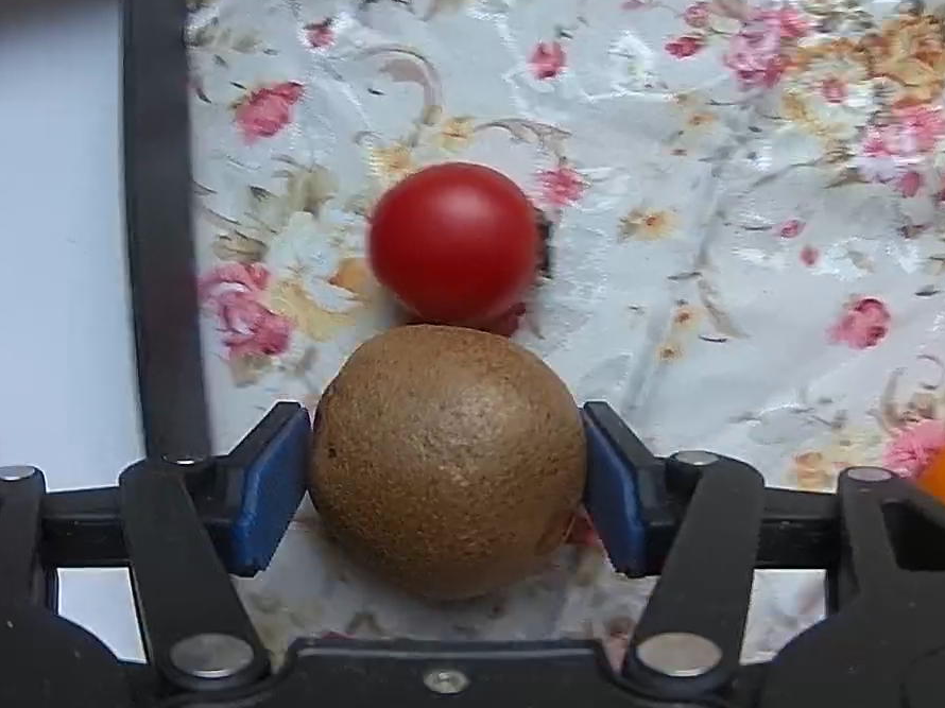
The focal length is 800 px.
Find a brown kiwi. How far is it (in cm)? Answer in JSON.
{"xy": [443, 443], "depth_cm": 12.2}
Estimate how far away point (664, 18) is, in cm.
18.5
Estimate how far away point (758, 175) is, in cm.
17.5
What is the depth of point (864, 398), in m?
0.164
